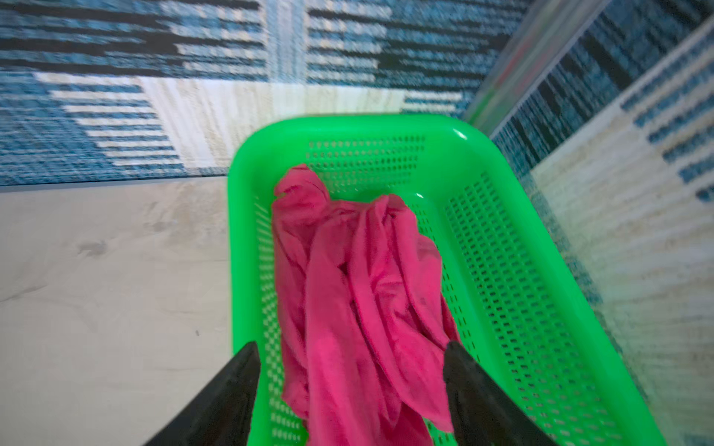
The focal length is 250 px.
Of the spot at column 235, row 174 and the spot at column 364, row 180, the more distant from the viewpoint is the spot at column 364, row 180.
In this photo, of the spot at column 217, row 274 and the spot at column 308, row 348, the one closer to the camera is the spot at column 308, row 348.
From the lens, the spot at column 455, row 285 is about 0.29 m away.
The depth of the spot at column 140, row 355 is 0.22 m.
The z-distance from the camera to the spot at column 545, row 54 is 0.23 m.
